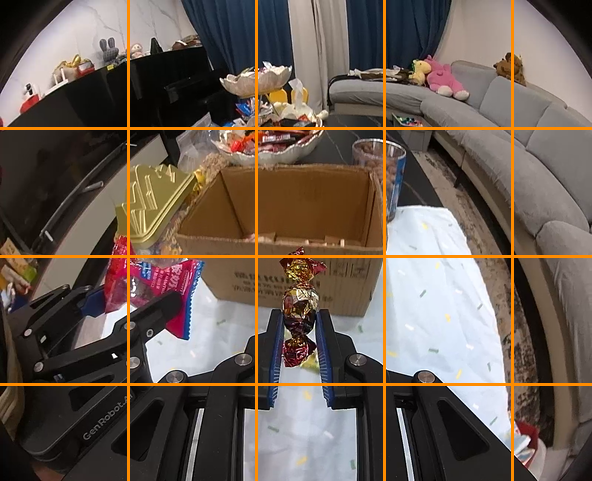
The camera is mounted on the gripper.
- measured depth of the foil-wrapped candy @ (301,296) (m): 0.113
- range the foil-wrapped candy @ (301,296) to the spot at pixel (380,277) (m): 0.268
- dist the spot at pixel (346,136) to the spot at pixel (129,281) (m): 0.794
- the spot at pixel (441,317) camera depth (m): 0.287
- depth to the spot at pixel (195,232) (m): 0.278
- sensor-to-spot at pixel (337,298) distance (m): 0.271
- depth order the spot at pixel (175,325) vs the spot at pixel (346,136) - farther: spot at pixel (346,136)
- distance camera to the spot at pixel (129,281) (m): 0.117
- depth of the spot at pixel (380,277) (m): 0.347
